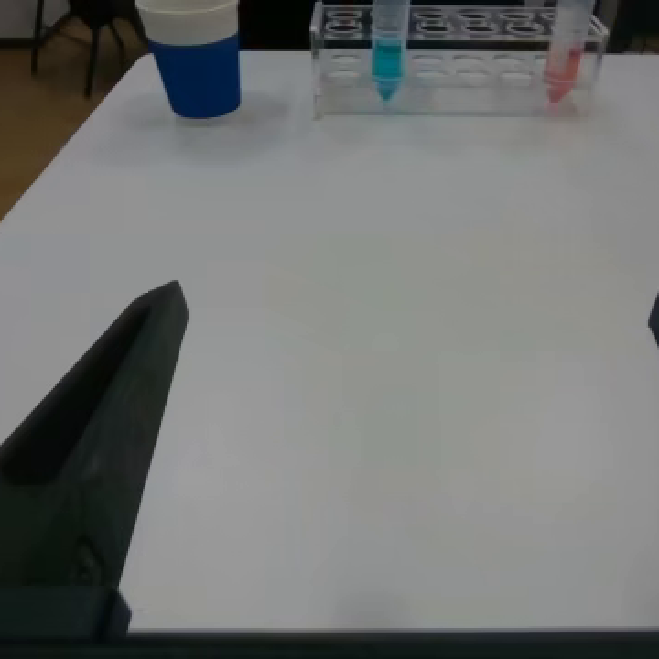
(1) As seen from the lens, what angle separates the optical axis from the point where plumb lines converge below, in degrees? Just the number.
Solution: 47
